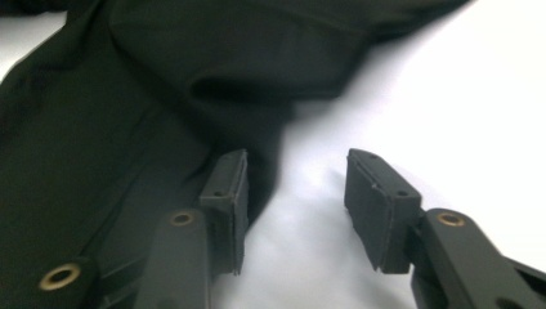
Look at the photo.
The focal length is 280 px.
please estimate depth for the spot at pixel (x=361, y=103)
=> About 15 centimeters
Figure out whether the spot at pixel (x=112, y=260) or the spot at pixel (x=380, y=63) is nearer the camera.
=> The spot at pixel (x=112, y=260)
Ranking the spot at pixel (x=291, y=268) and the spot at pixel (x=18, y=120) by distance from the camera, which comes out farther?
=> The spot at pixel (x=18, y=120)
how far between the spot at pixel (x=161, y=59) and the spot at pixel (x=112, y=260)
=> About 11 centimeters
Is it more than 13 centimeters from the camera to the spot at pixel (x=191, y=14)? Return a boolean.
=> True
Does the spot at pixel (x=161, y=59) fall at a range of less than 7.6 centimeters from the camera? Return a boolean.
=> False
The spot at pixel (x=191, y=14) is how far from the spot at pixel (x=18, y=120)?
=> About 12 centimeters
Using depth, how far is the spot at pixel (x=380, y=63) from the spot at pixel (x=361, y=103)?
=> About 4 centimeters
